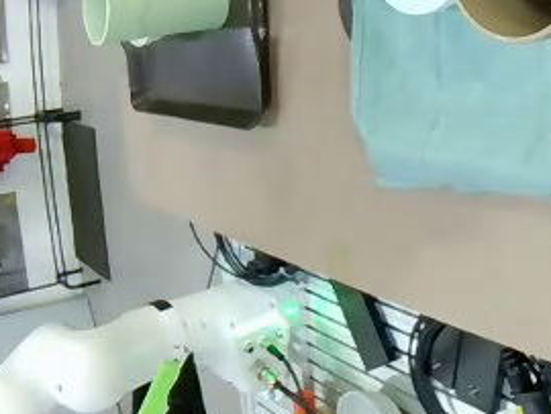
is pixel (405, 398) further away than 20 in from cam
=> Yep
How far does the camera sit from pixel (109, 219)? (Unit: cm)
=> 408.2 cm.
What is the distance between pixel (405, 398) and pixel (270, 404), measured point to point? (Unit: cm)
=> Roughly 35.5 cm.
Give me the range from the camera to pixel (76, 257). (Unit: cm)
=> Maybe 472.1 cm.
